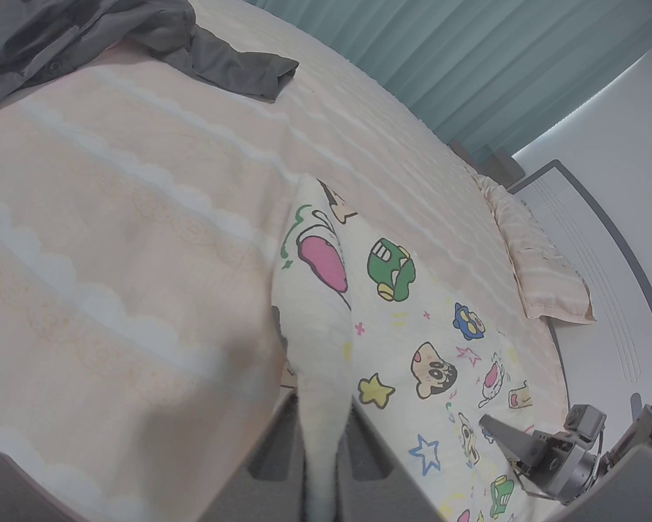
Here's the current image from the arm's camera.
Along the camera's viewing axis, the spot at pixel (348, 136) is 30.4 cm out.
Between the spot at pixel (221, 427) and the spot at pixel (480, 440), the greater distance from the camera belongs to the spot at pixel (480, 440).
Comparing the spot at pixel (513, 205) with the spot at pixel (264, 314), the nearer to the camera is the spot at pixel (264, 314).
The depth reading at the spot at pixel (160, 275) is 9.8 cm.
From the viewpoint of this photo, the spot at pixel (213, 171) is 14.5 cm away.
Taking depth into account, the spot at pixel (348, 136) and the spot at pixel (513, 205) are 91.8 cm apart.
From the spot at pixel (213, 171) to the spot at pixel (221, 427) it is 15.3 cm.
